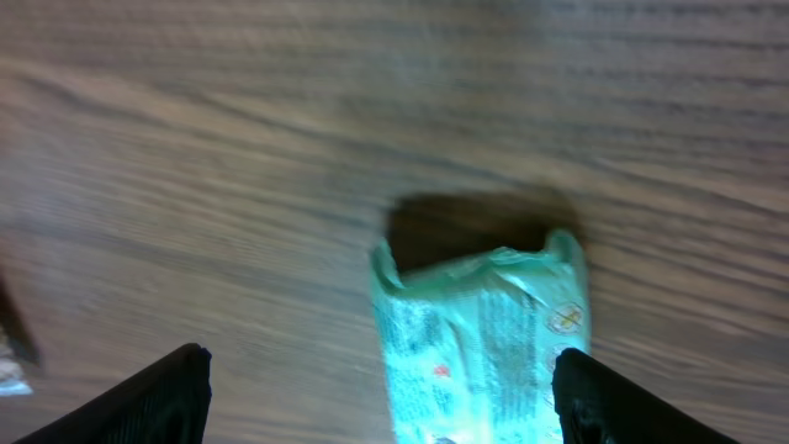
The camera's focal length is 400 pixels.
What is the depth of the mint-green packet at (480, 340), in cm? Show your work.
Real size ≈ 7.1 cm
Endpoints: (382, 347), (588, 334)
Size in the image = sqrt((588 - 382)^2 + (347 - 334)^2) = 206 px
Depth = focal length * real size / size in the image = 400 * 7.1 / 206 = 13.8 cm
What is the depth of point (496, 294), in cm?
12.7
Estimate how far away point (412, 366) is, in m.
0.142
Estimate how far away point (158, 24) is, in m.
0.134
